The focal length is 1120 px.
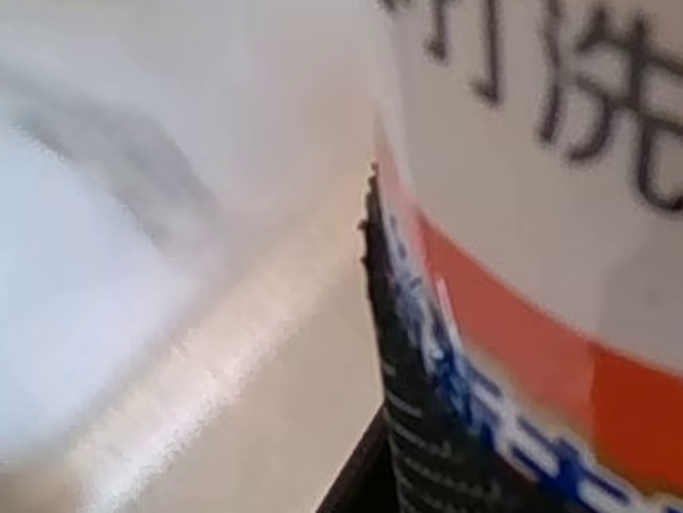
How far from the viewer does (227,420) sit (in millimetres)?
566

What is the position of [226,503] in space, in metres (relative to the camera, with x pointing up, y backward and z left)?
(-0.118, -0.552, 0.053)

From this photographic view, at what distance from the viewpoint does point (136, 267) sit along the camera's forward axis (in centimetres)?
51.8

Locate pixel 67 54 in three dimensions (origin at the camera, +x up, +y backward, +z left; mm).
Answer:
(74, -472, 98)

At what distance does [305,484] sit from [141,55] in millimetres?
199

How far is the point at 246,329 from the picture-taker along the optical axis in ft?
1.852

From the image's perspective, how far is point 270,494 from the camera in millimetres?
544

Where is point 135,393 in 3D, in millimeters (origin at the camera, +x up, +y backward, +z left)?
(-63, -537, 90)

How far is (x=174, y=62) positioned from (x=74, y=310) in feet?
0.363

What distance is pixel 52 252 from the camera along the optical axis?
1.616 feet

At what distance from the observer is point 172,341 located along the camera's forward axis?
542 mm

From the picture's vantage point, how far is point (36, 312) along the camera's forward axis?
497 millimetres

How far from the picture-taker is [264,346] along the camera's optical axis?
571mm

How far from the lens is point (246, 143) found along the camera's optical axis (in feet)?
1.758
